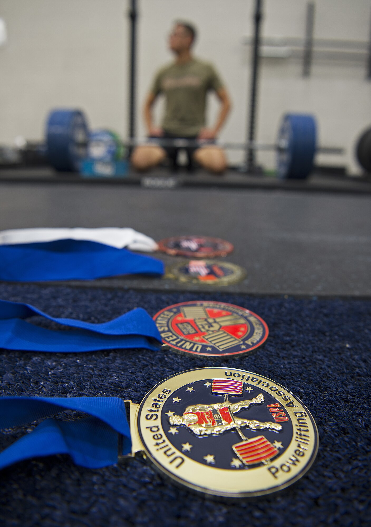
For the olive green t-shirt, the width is 0.42 m.
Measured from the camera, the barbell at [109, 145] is 3.58 m away.
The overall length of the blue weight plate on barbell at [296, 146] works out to 0.42 m.
